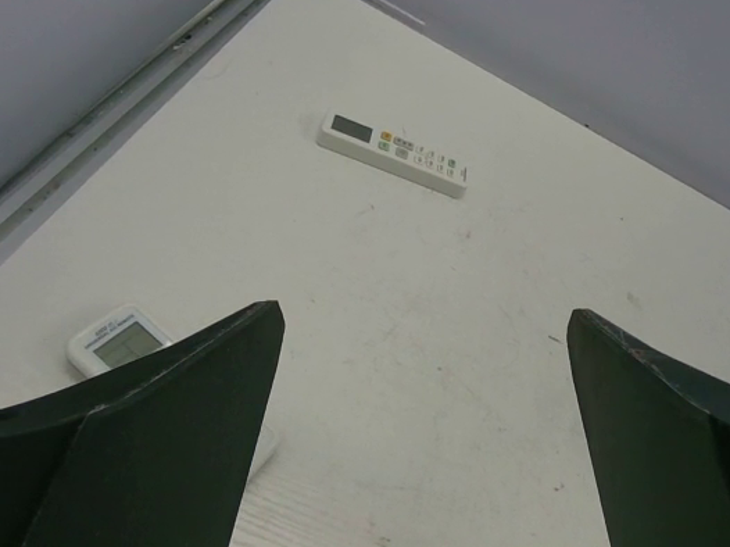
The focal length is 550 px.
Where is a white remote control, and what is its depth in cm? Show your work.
Position in the image: (378, 147)
Opposite edges: (322, 125), (466, 182)
Size in pixels = √((466 − 322)² + (182 − 125)²) = 155 px
Actual size ≈ 14.4 cm
Distance = focal length × actual size ÷ size in pixels = 550 × 14.4 ÷ 155 = 51.1 cm
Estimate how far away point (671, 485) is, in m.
0.083
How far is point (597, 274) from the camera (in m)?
0.567
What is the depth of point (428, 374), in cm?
41.8
